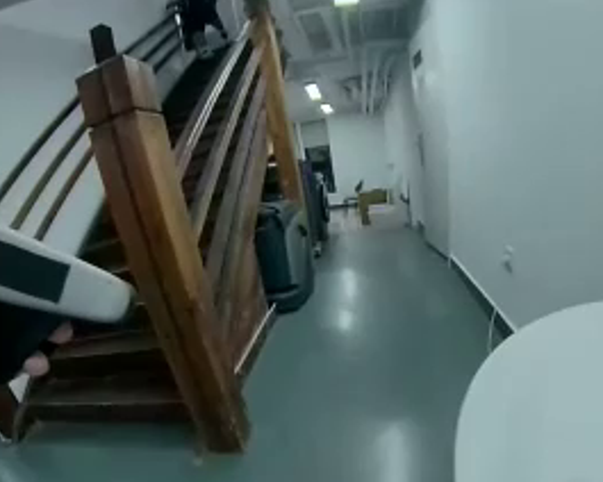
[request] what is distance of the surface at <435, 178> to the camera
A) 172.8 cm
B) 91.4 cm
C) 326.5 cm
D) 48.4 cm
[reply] C) 326.5 cm
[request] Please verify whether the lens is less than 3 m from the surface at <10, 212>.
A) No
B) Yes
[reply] B) Yes
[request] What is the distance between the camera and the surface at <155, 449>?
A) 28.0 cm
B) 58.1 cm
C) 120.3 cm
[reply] C) 120.3 cm
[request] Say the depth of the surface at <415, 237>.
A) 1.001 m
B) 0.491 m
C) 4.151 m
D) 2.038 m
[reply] C) 4.151 m
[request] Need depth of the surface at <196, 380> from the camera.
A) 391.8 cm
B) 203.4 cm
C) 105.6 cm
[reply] C) 105.6 cm
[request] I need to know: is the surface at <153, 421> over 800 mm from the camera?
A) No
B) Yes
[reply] B) Yes
